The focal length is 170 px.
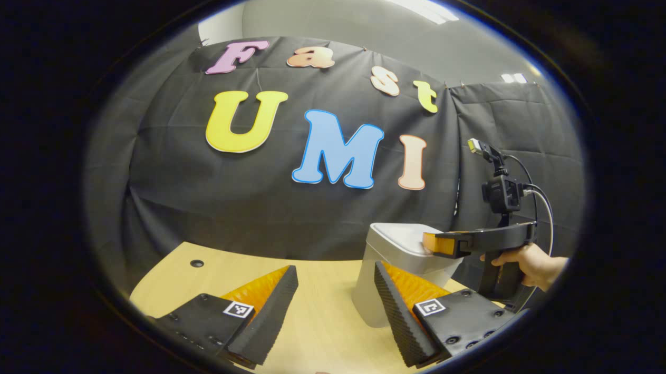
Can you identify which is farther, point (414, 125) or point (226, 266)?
point (414, 125)

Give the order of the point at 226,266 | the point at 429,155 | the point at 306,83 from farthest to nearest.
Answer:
the point at 429,155
the point at 306,83
the point at 226,266

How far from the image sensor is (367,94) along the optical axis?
0.74 metres

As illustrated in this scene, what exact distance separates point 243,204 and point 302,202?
24.5cm

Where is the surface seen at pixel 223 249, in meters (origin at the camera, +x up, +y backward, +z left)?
(-0.315, -0.595, 0.491)

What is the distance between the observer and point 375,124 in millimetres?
761

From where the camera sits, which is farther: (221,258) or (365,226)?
(365,226)

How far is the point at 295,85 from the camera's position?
64.0 cm

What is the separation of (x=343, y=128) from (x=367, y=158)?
0.19 meters

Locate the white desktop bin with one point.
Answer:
(369, 292)

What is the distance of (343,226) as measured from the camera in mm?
732

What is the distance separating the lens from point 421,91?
2.756 ft

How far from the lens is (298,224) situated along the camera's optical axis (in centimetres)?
67.9

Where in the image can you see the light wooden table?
(324,324)

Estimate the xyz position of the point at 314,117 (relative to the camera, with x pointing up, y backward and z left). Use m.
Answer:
(0.337, -0.659, 0.080)

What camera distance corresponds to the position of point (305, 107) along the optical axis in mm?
663

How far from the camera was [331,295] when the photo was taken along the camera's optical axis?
1.463 ft

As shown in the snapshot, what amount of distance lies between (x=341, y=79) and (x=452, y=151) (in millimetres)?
858

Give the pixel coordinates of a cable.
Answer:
[549,210]

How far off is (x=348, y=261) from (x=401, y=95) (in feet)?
3.49
